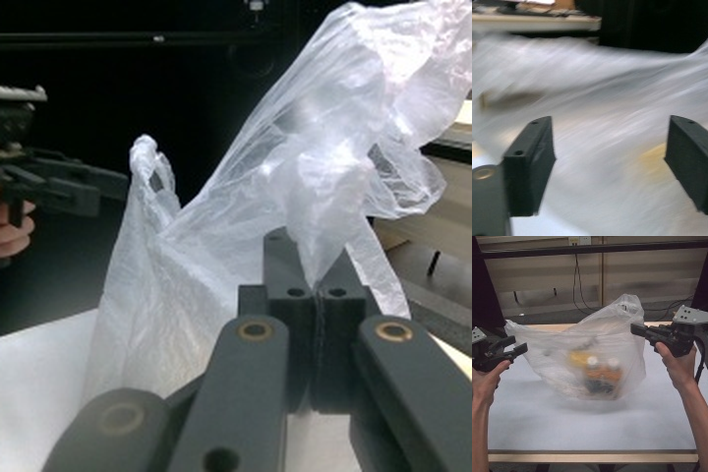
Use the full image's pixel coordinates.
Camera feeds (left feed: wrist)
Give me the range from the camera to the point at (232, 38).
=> About 138.9 cm
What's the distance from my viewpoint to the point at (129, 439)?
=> About 5.1 cm
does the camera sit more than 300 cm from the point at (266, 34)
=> Nope
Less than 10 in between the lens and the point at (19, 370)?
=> Nope
